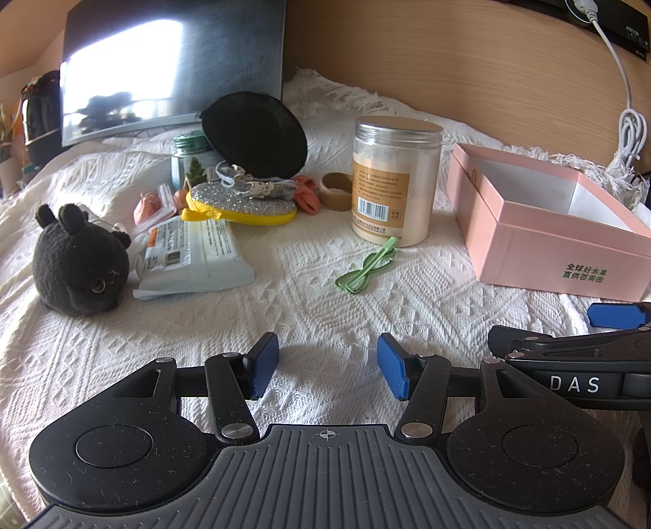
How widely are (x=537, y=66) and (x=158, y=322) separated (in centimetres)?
52.9

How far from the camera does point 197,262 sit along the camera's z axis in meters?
0.206

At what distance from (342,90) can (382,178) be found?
0.780ft

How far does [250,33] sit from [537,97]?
0.403 m

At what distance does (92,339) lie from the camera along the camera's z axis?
15.8 centimetres

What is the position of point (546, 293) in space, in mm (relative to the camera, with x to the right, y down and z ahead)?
(177, 20, 195)

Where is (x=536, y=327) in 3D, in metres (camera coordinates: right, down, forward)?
(0.143, 0.040, 0.166)

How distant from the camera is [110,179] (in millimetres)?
326

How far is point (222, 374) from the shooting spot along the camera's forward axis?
88 mm

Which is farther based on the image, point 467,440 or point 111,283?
point 111,283

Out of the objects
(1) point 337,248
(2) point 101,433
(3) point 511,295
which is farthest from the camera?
(1) point 337,248

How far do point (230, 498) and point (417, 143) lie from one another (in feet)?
0.737

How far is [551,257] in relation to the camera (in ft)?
0.583

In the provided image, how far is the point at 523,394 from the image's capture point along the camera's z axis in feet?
0.234

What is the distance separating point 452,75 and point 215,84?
337 millimetres

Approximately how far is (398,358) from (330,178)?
9.65 inches

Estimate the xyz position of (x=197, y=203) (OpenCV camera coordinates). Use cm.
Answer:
(-11.2, -5.7, 24.4)

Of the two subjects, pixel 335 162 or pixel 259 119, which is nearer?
pixel 259 119

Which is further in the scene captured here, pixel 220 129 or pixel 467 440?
pixel 220 129

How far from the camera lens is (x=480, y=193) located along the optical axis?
22.1cm

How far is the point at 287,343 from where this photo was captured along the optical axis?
167 mm

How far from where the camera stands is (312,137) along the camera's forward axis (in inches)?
15.05

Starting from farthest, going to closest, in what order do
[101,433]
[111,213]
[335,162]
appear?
[335,162] → [111,213] → [101,433]
